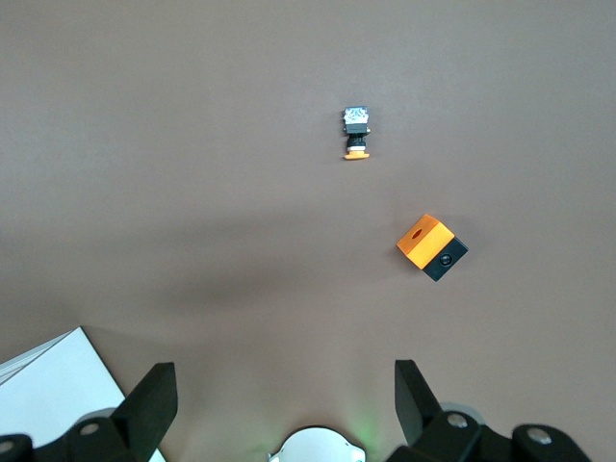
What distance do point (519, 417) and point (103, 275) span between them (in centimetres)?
81.6

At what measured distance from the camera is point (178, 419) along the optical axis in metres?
0.720

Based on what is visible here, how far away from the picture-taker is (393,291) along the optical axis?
653mm

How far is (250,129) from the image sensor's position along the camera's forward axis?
1.953 feet

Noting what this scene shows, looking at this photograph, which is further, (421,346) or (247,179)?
(421,346)

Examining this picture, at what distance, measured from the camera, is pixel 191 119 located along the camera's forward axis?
1.946 ft

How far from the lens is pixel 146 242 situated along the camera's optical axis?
639 mm

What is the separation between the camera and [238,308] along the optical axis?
665 millimetres

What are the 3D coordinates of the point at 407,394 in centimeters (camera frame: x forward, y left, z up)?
(12.8, -3.4, -5.6)

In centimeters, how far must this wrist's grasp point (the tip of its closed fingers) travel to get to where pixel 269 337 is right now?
53.3

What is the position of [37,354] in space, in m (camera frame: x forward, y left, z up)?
(0.598, 0.443, -0.198)

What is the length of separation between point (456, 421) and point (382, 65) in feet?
1.854

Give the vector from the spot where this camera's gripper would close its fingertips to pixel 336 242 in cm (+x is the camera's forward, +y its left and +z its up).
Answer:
(47.1, -5.5, 4.4)

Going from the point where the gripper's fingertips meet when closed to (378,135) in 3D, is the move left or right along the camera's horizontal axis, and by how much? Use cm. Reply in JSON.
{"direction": "right", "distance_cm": 12.0}

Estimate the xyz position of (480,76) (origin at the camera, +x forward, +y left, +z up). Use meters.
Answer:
(0.572, -0.264, 0.241)

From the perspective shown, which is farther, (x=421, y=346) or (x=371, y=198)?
(x=421, y=346)

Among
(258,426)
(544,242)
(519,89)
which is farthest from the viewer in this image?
(258,426)

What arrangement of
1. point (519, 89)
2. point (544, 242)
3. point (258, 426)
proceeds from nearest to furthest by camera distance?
point (519, 89)
point (544, 242)
point (258, 426)

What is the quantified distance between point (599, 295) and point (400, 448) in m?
0.745

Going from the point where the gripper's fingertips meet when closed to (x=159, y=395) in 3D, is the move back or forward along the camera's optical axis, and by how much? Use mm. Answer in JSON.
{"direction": "back", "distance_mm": 31}

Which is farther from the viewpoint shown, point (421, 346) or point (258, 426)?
point (258, 426)

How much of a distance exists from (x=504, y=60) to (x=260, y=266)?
50.9 centimetres

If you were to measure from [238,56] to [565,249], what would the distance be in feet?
2.059

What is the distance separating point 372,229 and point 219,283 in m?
0.282

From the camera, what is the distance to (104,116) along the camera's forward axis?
594 mm

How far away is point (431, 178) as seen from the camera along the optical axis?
0.608 meters

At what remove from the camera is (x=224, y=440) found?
0.731 metres
